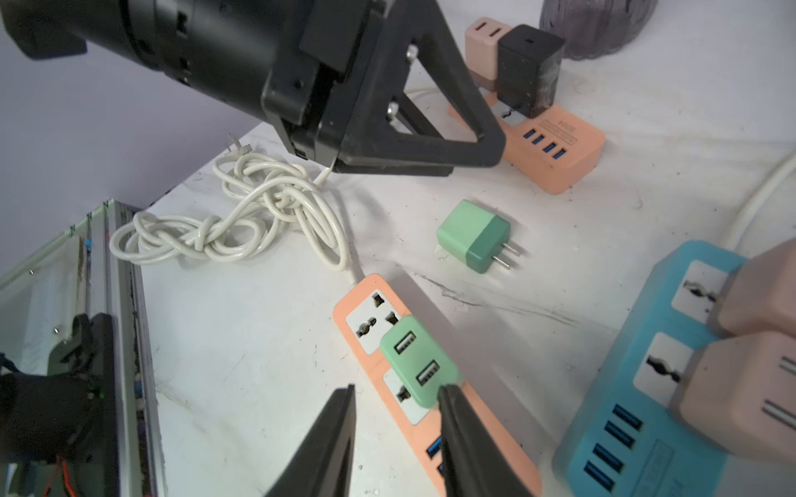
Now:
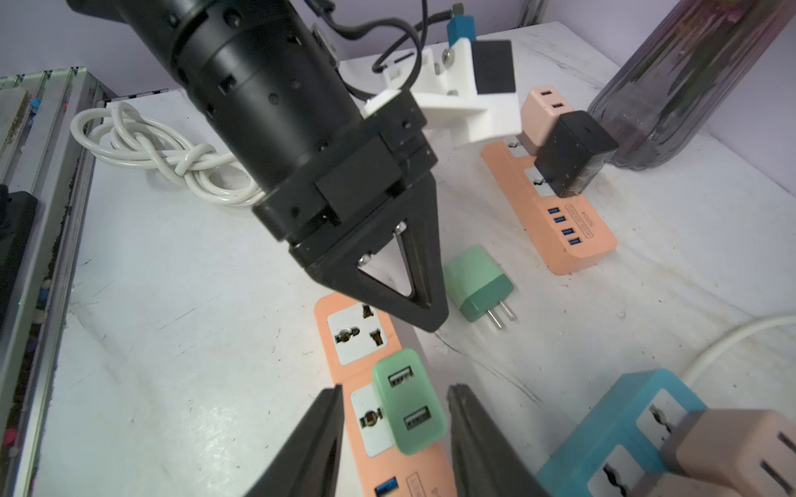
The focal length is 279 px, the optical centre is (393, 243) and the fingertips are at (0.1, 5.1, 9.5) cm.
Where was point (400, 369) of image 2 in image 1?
[403, 337]
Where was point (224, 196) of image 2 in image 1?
[238, 252]
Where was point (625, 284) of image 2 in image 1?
[633, 172]
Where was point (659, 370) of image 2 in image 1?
[685, 245]
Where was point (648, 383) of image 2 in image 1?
[675, 261]
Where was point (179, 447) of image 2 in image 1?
[266, 469]
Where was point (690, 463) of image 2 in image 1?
[733, 322]
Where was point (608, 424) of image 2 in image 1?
[644, 317]
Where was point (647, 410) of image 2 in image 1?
[681, 288]
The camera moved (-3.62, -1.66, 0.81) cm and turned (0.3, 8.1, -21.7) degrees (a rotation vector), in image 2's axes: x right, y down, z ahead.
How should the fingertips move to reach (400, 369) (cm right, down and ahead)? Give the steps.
Match in image 1: (403, 337)
Lens distortion: small
Corrected for the turn = (403, 337) rotated by (-0.3, -8.1, 21.7) degrees = (328, 329)
Shift in x = 328 - 400 = -72 px
Pixels from centre = 328 - 393 = -65 px
Depth = (focal length × move right - pixels from centre × move ahead) / shift = (279 × (-3.62) - (-65) × 0.81) / (-72) = (-1009.98 - (-52.65)) / (-72) = -957.33 / (-72) = 13.3 cm
Right of the camera ≈ 0.3 cm
Down from the camera ≈ 5.6 cm
From the fingertips = (right, down, depth) - fingertips = (0.3, 5.6, 13.3) - (0.1, 5.1, 9.5) = (0.2, 0.5, 3.8) cm
Between the fingers? no
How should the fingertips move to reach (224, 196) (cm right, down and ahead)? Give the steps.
Match in image 1: (238, 252)
Lens distortion: small
Corrected for the turn = (238, 252) rotated by (-0.3, -8.1, 21.7) degrees = (191, 183)
Shift in x = 191 - 224 = -33 px
Pixels from centre = 191 - 393 = -202 px
Depth = (focal length × move right - pixels from centre × move ahead) / shift = (279 × (-3.62) - (-202) × 0.81) / (-33) = (-1009.98 - (-163.62)) / (-33) = -846.36 / (-33) = 25.6 cm
Right of the camera ≈ -15.6 cm
Down from the camera ≈ -4.0 cm
From the fingertips = (right, down, depth) - fingertips = (-15.6, -4.0, 25.6) - (0.1, 5.1, 9.5) = (-15.7, -9.1, 16.1) cm
Between the fingers? no
